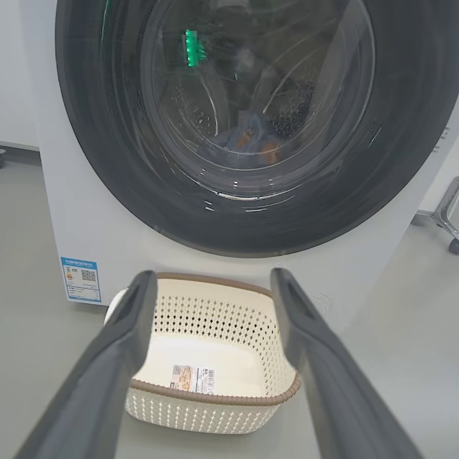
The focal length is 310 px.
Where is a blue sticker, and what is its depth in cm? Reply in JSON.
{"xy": [81, 276], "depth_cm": 54.1}
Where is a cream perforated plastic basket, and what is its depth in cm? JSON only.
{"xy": [215, 333], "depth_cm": 56.9}
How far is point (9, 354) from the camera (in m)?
0.501
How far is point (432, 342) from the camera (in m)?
0.656
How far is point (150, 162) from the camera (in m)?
0.420
